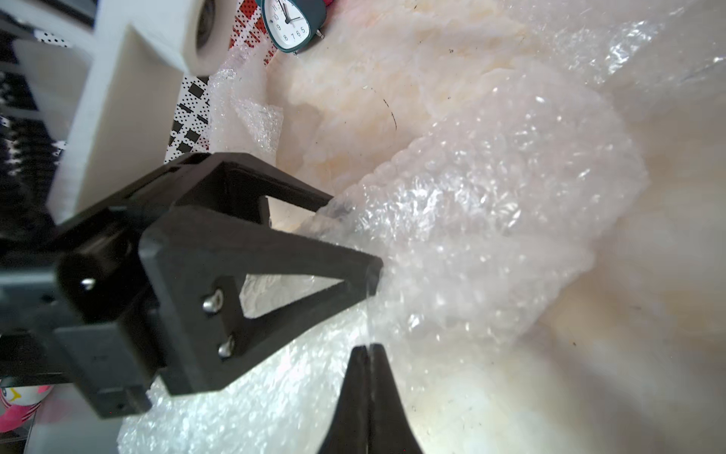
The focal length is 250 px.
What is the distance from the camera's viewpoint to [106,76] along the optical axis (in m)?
0.071

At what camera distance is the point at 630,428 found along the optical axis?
10.7 centimetres

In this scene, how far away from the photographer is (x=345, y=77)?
12.97 inches

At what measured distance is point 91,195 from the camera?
8.0 cm

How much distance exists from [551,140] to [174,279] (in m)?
0.129

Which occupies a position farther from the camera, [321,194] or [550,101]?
[321,194]

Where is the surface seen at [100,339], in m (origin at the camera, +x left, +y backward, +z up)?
(0.073, -0.070, -0.030)

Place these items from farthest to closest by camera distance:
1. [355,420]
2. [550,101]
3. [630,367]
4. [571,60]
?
[571,60]
[630,367]
[550,101]
[355,420]

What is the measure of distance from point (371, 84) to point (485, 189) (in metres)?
0.240

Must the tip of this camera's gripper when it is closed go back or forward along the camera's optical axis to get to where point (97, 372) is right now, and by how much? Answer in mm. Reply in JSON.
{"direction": "back", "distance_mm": 20}

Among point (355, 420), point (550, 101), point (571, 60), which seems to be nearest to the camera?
point (355, 420)

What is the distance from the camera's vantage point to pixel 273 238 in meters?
0.090

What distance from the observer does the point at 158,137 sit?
10.3cm

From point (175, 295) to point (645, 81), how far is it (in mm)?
242

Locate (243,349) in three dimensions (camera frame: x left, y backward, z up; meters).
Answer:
(0.047, -0.099, -0.046)

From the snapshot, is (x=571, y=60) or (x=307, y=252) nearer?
(x=307, y=252)

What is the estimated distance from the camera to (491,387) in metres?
0.139

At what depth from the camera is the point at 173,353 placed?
8.5 centimetres

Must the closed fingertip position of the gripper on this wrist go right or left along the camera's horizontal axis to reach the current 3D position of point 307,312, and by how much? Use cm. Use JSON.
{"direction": "left", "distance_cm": 2.5}

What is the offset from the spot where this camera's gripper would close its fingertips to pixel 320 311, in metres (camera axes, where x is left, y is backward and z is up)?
(0.020, -0.014, 0.016)

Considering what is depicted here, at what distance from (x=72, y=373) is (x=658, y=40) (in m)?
0.277

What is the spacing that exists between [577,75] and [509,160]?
0.124m

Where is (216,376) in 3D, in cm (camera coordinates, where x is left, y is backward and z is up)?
(5.5, -9.3, -5.2)

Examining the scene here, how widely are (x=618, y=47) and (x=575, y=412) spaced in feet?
0.593

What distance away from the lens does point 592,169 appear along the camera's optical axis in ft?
0.292

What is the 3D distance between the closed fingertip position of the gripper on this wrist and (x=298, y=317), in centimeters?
3.4

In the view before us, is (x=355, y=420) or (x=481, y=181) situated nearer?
(x=355, y=420)
